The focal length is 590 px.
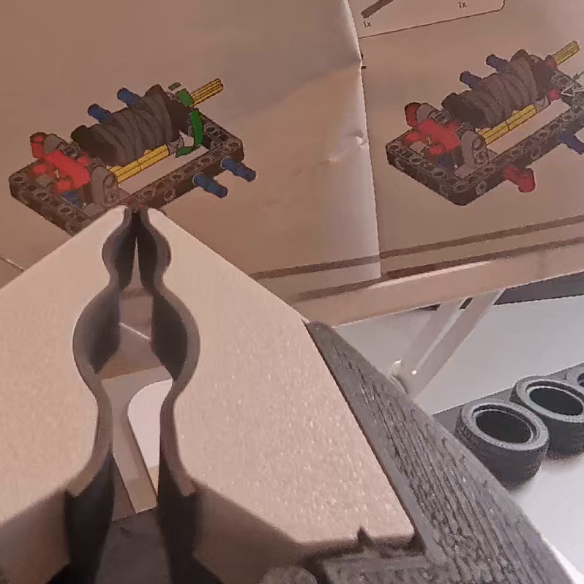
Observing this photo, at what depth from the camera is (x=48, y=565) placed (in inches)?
2.65

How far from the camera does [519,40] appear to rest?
0.706 feet

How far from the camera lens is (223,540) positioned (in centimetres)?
7.1

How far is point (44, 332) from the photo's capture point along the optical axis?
86mm

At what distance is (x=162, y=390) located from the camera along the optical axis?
1.290 ft

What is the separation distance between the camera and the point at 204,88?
173 mm

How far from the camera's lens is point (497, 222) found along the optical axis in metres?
0.22

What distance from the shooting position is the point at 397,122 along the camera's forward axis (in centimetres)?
20.5
